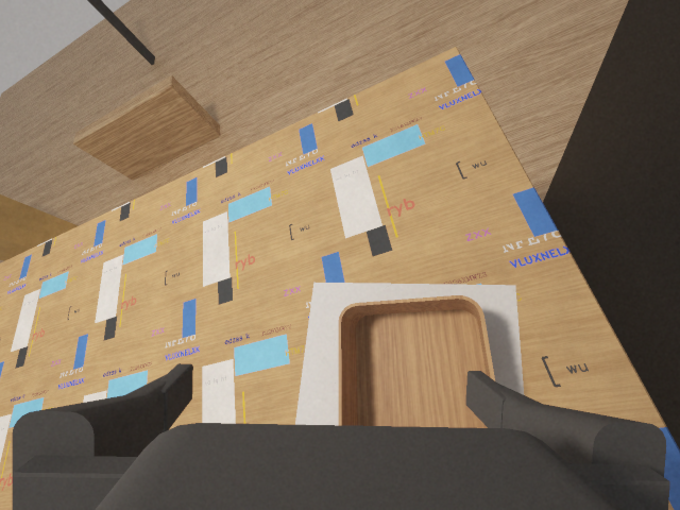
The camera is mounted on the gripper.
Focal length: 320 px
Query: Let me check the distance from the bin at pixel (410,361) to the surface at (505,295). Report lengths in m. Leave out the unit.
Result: 0.145
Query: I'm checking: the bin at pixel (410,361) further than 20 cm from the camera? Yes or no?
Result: Yes.
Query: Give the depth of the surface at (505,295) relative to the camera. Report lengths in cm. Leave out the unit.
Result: 41.4
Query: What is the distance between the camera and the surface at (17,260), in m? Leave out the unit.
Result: 0.857
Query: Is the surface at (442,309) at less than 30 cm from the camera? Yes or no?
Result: No.
